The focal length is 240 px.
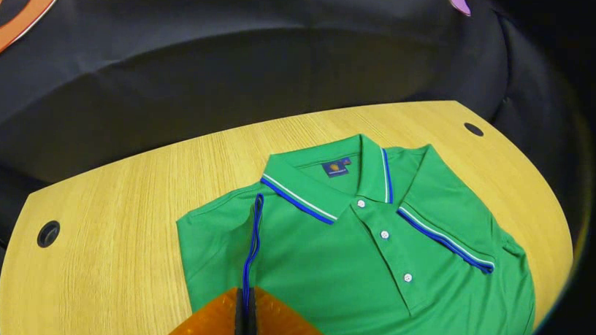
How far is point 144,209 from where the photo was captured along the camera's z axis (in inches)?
8.98

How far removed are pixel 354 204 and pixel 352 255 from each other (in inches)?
2.49

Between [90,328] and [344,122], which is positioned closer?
[90,328]

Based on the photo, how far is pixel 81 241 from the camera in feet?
0.58

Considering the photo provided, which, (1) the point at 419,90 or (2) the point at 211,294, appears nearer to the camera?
(2) the point at 211,294

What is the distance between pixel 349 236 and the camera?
8.25 inches

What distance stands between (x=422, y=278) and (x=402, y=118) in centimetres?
33.4

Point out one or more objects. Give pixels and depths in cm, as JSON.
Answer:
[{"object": "shirt", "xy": [369, 281], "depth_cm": 17.1}]

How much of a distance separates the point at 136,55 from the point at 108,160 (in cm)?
20.7

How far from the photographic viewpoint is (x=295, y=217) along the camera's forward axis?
0.23 metres

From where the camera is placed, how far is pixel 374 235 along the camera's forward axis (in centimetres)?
20.7

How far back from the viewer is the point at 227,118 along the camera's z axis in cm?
35.0

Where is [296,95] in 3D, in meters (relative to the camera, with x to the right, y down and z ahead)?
(0.001, -0.135, 0.370)

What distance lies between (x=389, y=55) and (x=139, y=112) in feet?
1.48

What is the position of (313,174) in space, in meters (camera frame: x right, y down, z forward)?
(0.019, 0.009, 0.276)

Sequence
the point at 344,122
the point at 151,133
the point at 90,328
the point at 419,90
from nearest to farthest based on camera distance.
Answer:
the point at 90,328 → the point at 151,133 → the point at 344,122 → the point at 419,90

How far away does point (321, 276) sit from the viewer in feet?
0.58

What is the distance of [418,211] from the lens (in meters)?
0.23
